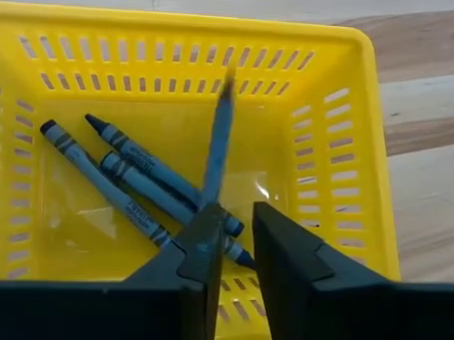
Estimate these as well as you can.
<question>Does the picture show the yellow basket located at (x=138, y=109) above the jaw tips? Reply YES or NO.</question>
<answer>YES</answer>
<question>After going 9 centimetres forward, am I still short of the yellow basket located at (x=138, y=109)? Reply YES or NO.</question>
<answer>NO</answer>
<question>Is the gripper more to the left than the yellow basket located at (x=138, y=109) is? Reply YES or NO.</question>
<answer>NO</answer>
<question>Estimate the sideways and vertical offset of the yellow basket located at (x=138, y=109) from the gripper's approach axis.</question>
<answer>4.7 centimetres to the left / 2.4 centimetres up</answer>
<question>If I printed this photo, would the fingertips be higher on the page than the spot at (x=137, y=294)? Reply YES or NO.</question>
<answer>YES</answer>
